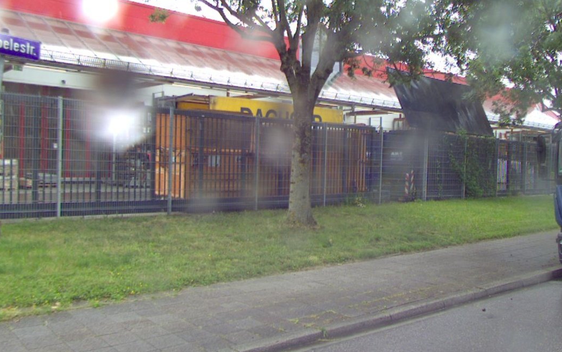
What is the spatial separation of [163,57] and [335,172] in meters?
15.1

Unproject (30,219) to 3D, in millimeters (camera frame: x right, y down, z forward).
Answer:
(-5299, 878, 11229)

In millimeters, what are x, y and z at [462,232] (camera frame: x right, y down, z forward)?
(3992, 1186, 11826)

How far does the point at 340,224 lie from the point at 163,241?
14.8 feet

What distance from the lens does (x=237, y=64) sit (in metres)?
32.0

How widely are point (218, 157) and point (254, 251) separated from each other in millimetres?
6097

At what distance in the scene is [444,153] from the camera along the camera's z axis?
1969 cm

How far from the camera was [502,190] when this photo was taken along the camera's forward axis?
886 inches

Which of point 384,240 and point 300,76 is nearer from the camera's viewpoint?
point 384,240

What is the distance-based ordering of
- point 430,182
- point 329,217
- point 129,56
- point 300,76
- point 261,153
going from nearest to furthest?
point 300,76
point 329,217
point 261,153
point 430,182
point 129,56

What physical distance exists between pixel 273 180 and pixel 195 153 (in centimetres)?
255

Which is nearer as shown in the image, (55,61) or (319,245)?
(319,245)

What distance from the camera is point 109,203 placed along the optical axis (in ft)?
38.1

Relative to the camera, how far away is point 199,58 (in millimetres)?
29482

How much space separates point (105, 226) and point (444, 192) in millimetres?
13339

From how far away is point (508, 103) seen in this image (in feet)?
67.9

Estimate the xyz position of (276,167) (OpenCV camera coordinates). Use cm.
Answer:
(-12, -23, 1533)

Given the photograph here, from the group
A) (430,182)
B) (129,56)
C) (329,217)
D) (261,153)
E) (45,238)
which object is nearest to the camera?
(45,238)

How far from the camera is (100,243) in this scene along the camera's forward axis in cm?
852

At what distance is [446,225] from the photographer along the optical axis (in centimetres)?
1277

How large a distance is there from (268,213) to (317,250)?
4101 mm

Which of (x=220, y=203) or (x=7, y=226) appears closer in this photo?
(x=7, y=226)

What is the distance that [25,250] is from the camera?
24.9ft
